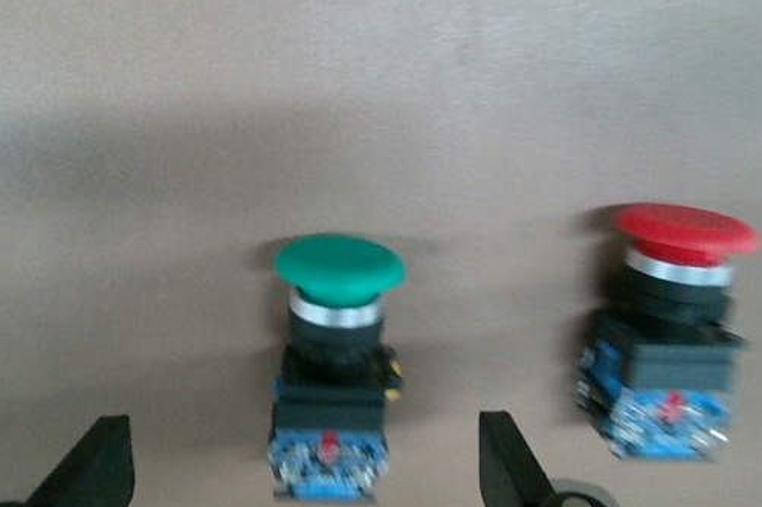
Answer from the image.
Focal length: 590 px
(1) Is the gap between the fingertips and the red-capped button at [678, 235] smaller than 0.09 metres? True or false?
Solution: false
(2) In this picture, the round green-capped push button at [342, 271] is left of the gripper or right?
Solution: right
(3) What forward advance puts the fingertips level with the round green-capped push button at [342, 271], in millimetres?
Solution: 15 millimetres
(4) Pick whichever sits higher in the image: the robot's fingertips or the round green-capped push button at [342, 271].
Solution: the round green-capped push button at [342, 271]
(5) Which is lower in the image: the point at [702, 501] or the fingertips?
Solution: the point at [702, 501]
